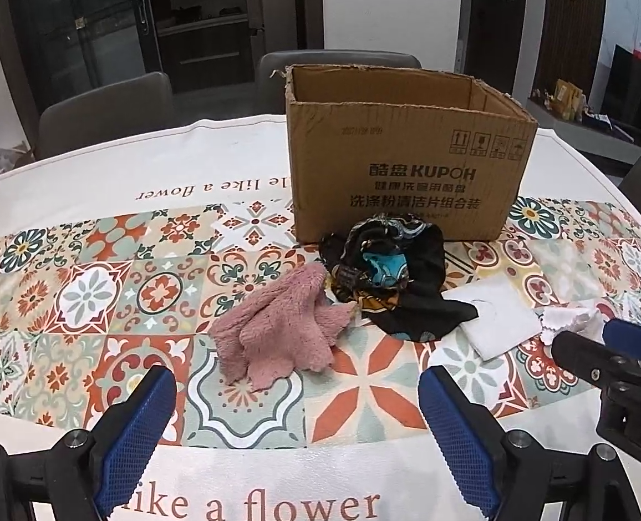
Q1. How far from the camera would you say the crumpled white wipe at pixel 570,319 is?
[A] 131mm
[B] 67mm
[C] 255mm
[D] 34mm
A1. [C] 255mm

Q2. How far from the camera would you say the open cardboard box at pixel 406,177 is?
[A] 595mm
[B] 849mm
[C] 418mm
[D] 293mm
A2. [D] 293mm

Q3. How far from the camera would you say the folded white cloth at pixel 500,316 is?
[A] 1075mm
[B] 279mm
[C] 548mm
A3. [B] 279mm

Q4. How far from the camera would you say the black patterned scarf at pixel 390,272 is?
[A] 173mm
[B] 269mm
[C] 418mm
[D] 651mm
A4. [B] 269mm

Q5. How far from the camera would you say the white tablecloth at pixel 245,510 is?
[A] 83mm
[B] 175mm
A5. [B] 175mm

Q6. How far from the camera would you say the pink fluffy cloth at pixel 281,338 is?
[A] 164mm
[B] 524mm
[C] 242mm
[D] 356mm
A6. [C] 242mm

